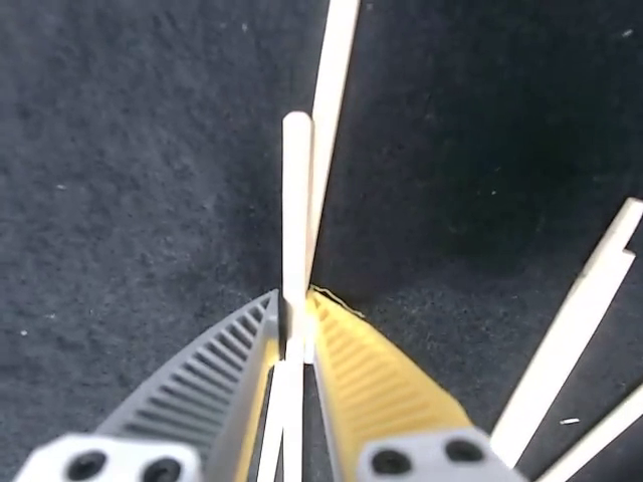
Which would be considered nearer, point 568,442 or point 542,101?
point 542,101

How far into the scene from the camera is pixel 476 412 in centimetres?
14.2

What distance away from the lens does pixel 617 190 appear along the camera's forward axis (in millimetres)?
109

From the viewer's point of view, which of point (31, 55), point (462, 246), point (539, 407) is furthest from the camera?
point (539, 407)

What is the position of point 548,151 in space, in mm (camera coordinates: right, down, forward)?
(54, -19, 104)

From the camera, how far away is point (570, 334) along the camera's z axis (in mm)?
128

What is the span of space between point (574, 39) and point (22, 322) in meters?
0.149

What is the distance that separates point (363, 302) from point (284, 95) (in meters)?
0.057

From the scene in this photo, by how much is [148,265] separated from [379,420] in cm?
6.8

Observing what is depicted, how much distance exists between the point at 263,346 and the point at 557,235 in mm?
77

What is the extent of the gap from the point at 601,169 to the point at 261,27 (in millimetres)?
83

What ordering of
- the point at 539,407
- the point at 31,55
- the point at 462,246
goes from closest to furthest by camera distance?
1. the point at 31,55
2. the point at 462,246
3. the point at 539,407

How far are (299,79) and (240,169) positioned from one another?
24mm

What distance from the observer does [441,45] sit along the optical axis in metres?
0.094

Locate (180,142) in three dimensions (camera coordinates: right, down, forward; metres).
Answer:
(-0.029, -0.021, 0.102)

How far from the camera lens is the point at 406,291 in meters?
0.121

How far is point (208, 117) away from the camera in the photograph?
3.93 inches

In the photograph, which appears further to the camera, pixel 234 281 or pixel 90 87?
pixel 234 281

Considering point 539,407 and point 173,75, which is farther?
point 539,407

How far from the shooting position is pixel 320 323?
0.110 metres

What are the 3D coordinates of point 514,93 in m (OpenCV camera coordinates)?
(0.044, -0.030, 0.099)

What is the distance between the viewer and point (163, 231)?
0.367 feet

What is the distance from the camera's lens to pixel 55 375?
132 mm
